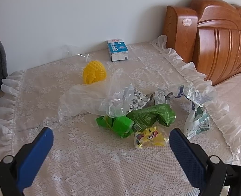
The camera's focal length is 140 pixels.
Q: dist the yellow cartoon packet at [150, 137] to the surface at [140, 123]? [m] Reply in plain English.
A: Around 0.048 m.
Q: Find the depth of the surface at [217, 72]. [m] Reply in plain English.
A: Its depth is about 0.757 m.
Q: Distance of the surface at [180, 58] relative to the blue milk carton at [117, 50]? [m] Reply in plain English.
A: Close to 0.266 m.
Q: Estimate the camera's range to the surface at [205, 11]. [m] Reply in plain English.
A: Roughly 0.490 m.
